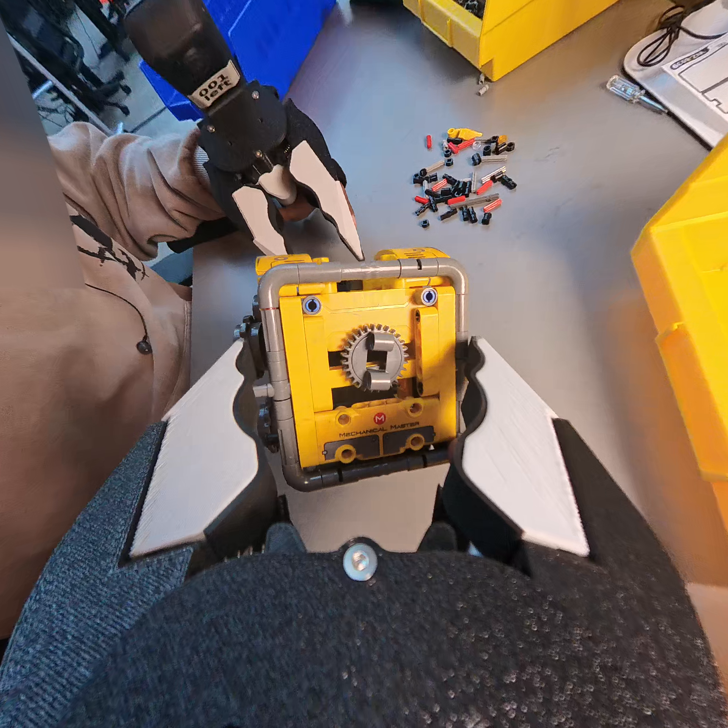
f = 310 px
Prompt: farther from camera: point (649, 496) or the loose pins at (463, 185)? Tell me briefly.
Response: The loose pins at (463, 185) is the farther one.

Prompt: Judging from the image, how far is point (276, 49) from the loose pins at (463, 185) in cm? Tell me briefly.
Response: Close to 38.9 cm.

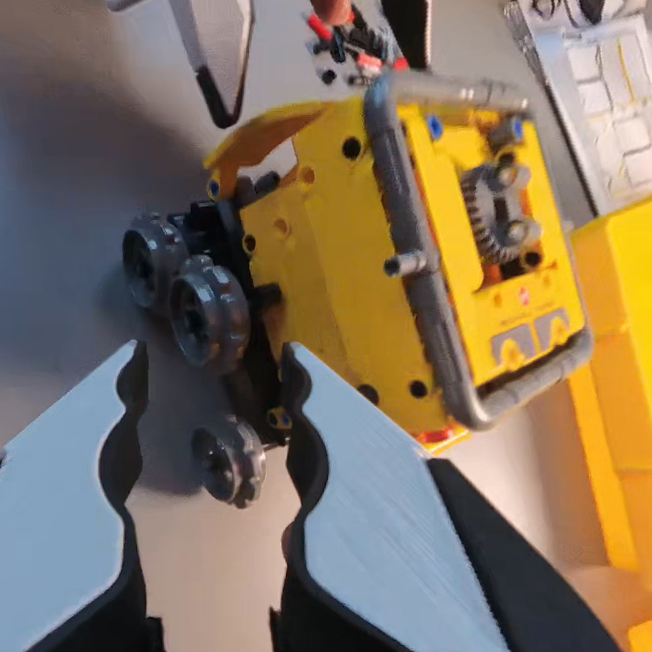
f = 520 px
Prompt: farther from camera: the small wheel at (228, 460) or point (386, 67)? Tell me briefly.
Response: Point (386, 67) is the farther one.

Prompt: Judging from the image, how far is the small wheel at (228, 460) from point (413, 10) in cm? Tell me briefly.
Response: Close to 17.5 cm.

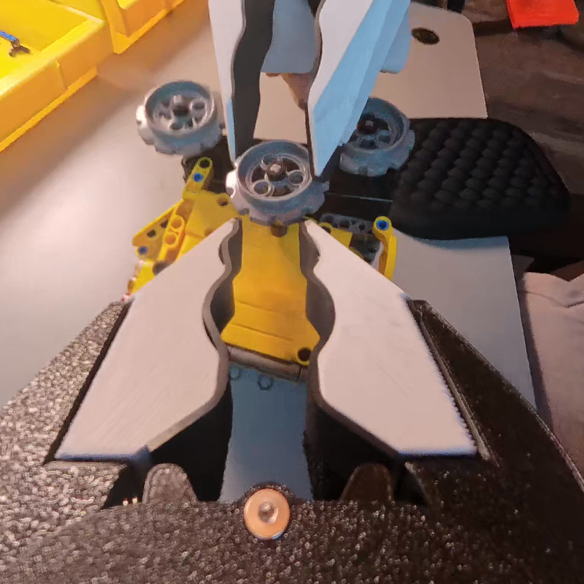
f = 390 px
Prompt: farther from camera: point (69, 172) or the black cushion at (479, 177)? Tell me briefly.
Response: The black cushion at (479, 177) is the farther one.

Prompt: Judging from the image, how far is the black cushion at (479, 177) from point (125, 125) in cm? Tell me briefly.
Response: Close to 30.5 cm.

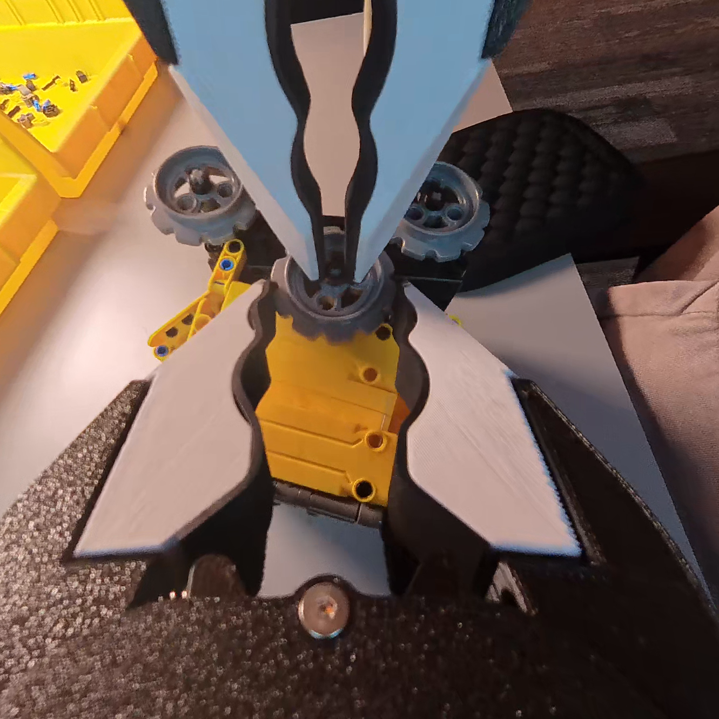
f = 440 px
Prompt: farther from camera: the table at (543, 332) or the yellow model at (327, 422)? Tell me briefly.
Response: The table is the farther one.

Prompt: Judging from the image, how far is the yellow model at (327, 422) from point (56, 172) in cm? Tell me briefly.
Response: Close to 32.9 cm.

